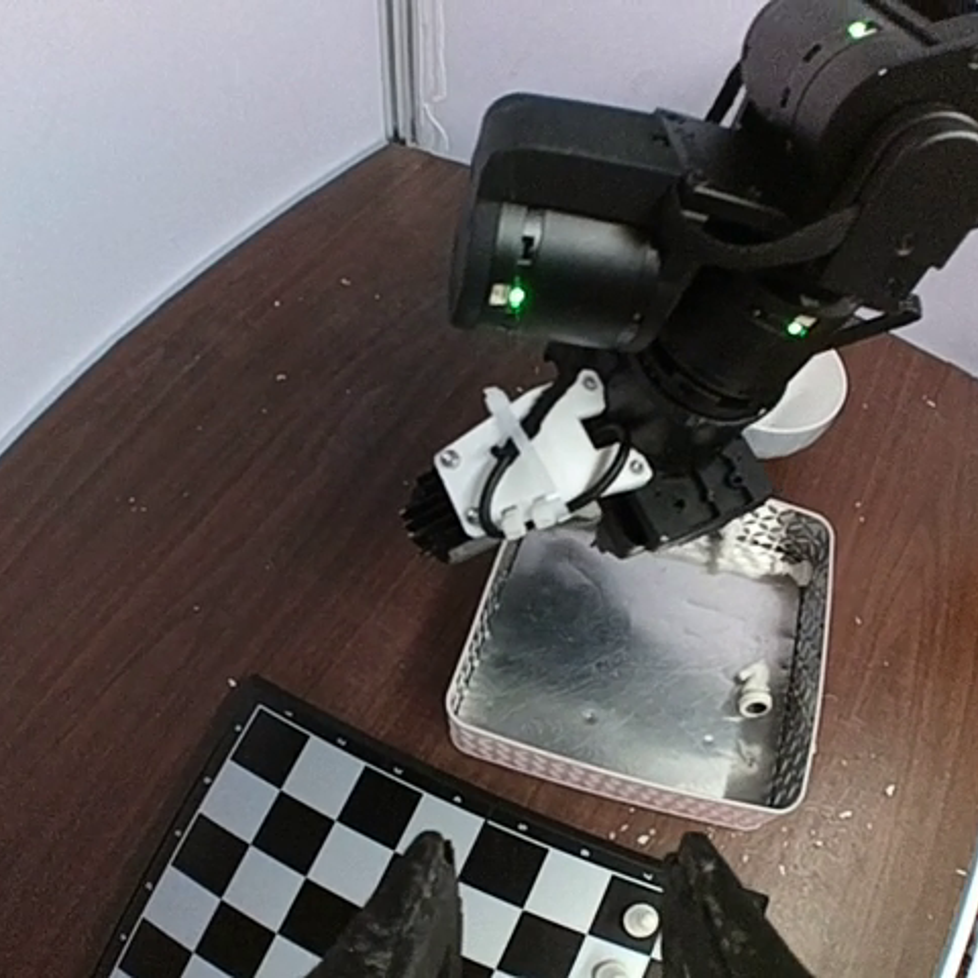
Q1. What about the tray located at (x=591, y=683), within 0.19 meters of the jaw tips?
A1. No

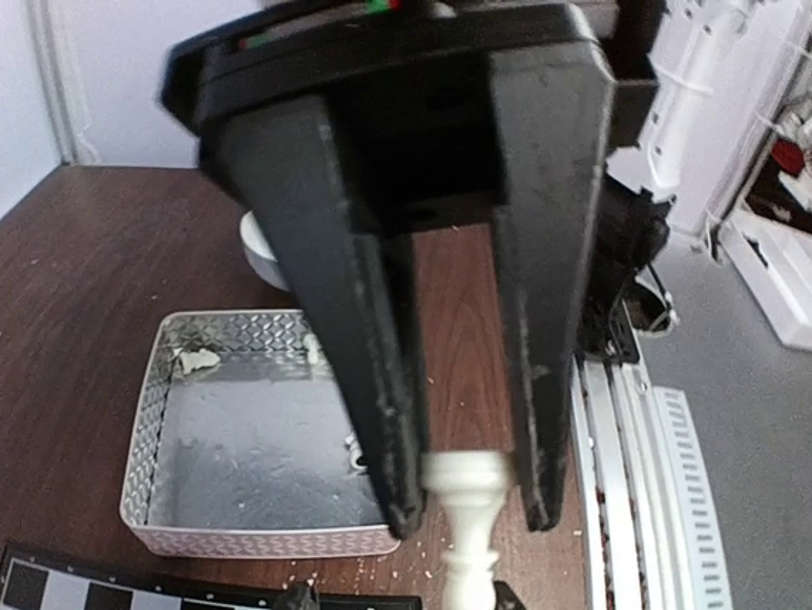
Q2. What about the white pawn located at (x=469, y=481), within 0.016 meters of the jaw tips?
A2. No

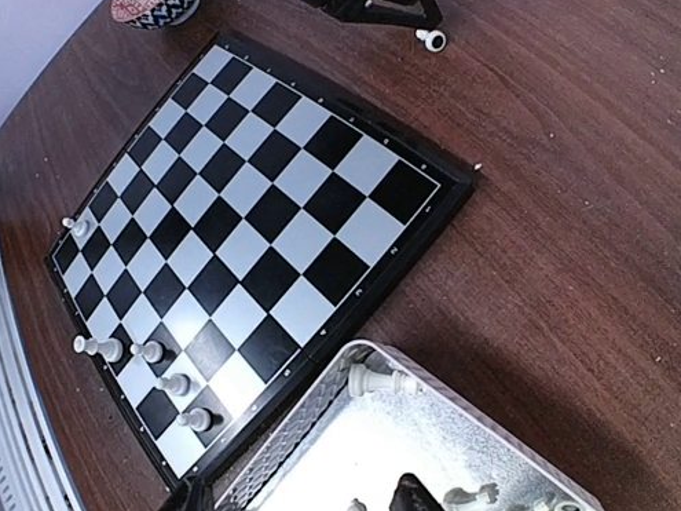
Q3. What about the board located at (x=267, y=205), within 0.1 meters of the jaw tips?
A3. No

